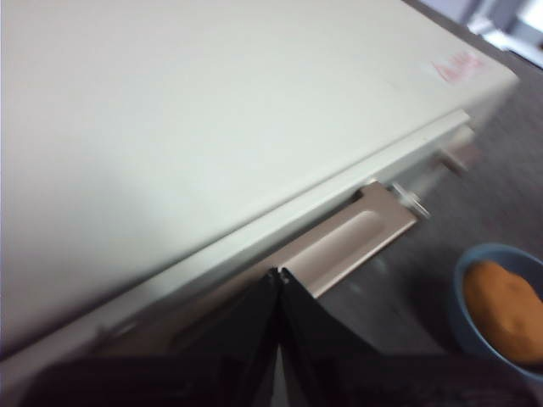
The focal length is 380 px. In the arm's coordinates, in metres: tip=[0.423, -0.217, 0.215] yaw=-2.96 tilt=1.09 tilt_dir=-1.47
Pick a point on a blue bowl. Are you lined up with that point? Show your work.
Blue bowl: pixel (510, 258)
Spot straight below the gripper: (280, 296)
Offset right in the picture: about 0.245 m
Offset up in the picture: about 0.143 m
Picture right, in the arm's axes = (cos(yaw), sin(yaw)) = (cos(-2.96), sin(-2.96)) = (-0.984, -0.181)
Picture up, in the arm's axes = (-sin(yaw), cos(yaw)) = (0.181, -0.984)
Move = offset right * picture right + offset up * picture up = 0.245 * (-0.984, -0.181) + 0.143 * (0.181, -0.984) = (-0.215, -0.185) m
Goal = tip + move = (0.423, -0.217) + (-0.215, -0.185) = (0.208, -0.402) m
Distance to move = sqrt((-0.215)^2 + (-0.185)^2) = 0.284 m
Lined up (within 0.02 m)? 0.284 >= 0.02, so no
